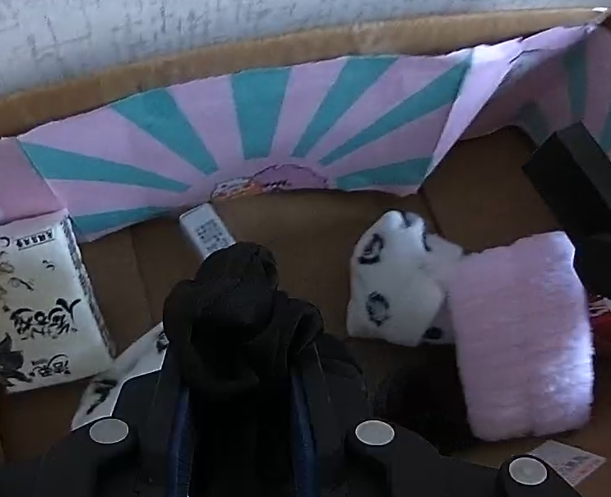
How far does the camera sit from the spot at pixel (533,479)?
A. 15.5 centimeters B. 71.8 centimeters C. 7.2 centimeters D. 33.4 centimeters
C. 7.2 centimeters

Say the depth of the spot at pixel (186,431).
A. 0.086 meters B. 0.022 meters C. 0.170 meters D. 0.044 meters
A. 0.086 meters

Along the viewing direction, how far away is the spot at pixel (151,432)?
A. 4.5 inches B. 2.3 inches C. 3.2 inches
C. 3.2 inches

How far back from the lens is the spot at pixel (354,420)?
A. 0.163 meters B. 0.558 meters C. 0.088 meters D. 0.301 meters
C. 0.088 meters

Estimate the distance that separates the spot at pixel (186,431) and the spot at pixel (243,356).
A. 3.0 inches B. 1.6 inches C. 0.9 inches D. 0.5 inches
C. 0.9 inches

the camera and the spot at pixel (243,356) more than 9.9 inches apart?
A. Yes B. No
B. No

